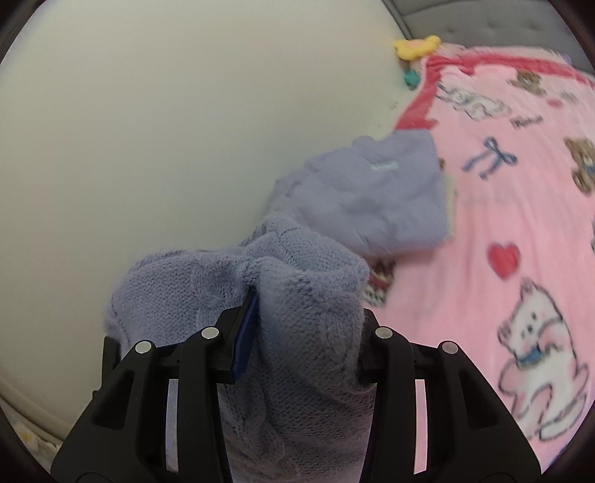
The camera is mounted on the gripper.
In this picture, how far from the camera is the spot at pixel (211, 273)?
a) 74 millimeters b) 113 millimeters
b
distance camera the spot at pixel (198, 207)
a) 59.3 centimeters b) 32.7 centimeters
a
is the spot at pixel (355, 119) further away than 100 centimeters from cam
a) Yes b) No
b
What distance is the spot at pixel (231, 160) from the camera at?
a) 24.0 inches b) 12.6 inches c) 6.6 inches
a
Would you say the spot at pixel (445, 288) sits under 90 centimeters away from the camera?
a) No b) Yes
b
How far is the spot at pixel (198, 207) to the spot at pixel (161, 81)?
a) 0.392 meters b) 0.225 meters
a
